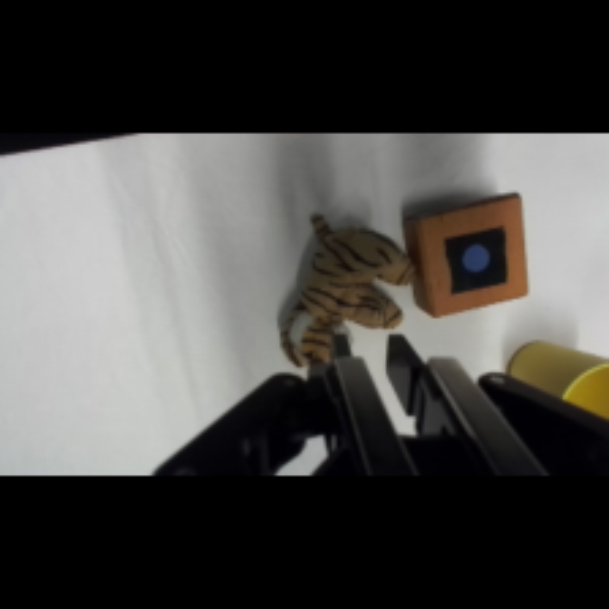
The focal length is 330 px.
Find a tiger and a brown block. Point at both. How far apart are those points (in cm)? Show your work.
Tiger: at (338, 289), depth ≈ 26.7 cm
Brown block: at (447, 251), depth ≈ 27.8 cm
Gap in the image plane ≈ 9.9 cm
Depth gap = 27.8 − 26.7 = 1.1 cm
Distance = √(gap in the image plane² + depth gap²) = √(9.9² + 1.1²) = 10.0 cm
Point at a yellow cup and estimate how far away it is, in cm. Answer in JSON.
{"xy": [575, 373], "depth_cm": 26.9}
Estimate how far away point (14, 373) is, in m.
0.32
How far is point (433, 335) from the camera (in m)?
0.33
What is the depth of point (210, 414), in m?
0.34
